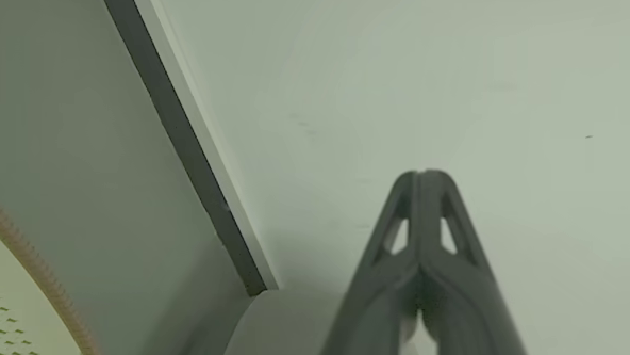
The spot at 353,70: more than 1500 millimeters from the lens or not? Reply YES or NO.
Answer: NO.
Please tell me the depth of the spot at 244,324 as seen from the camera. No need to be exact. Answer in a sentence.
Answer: The spot at 244,324 lies at roughly 818 millimeters from the camera.
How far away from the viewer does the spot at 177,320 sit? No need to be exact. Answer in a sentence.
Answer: The estimated depth of the spot at 177,320 from the camera is 829 millimeters.
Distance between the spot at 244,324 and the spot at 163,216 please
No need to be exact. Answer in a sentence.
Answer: The segment joining the spot at 244,324 and the spot at 163,216 has a length of 202 millimeters.
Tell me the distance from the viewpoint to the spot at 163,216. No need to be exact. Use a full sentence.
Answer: The distance between the camera and the spot at 163,216 comes out to 823 millimeters.
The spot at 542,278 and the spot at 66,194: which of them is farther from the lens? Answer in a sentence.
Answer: Ranking the spot at 542,278 and the spot at 66,194 by depth, the farther comes out as the spot at 542,278.
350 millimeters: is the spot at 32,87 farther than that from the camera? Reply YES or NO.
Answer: YES.
